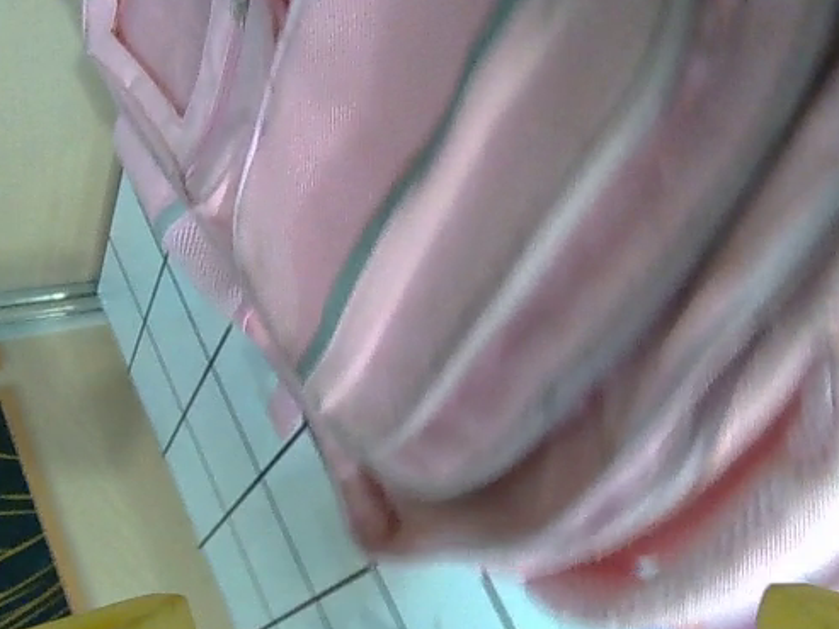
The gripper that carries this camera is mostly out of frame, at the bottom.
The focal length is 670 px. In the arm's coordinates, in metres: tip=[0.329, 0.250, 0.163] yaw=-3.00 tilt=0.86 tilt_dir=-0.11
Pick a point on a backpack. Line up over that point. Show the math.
Backpack: pixel (596, 254)
Going straight down, the gripper lands at: (774, 453)
Error right in the picture ≈ -0.052 m
Error up in the picture ≈ 0.042 m
Picture right, in the arm's axes = (cos(yaw), sin(yaw)) = (cos(-3.00), sin(-3.00)) = (-0.990, -0.141)
Picture up, in the arm's axes = (-sin(yaw), cos(yaw)) = (0.141, -0.990)
Move = error right * picture right + error up * picture up = -0.052 * (-0.990, -0.141) + 0.042 * (0.141, -0.990) = (0.057, -0.034) m
New position = tip + move = (0.329, 0.250) + (0.057, -0.034) = (0.386, 0.216) m
Distance to move = sqrt(0.057^2 + (-0.034)^2) = 0.066 m
Lined up to begin with (within 0.02 m)? 0.066 >= 0.02, so no
